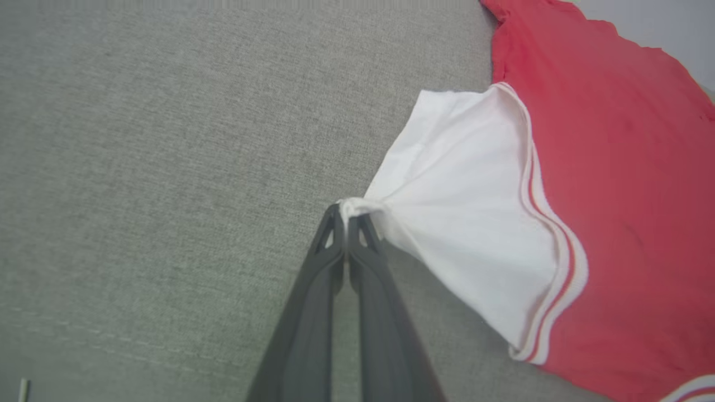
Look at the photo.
distance from camera to pixel x=261, y=181	13.2 cm
far object pixel x=284, y=53 vs pixel x=362, y=26	pixel x=362, y=26
nearer the camera, pixel x=300, y=108 or pixel x=233, y=276	pixel x=233, y=276
pixel x=174, y=307 distance from viewpoint	10.8 cm
pixel x=67, y=317 depth from viewpoint	10.0 cm
spatial distance pixel x=284, y=53 to pixel x=261, y=181	8.7 cm
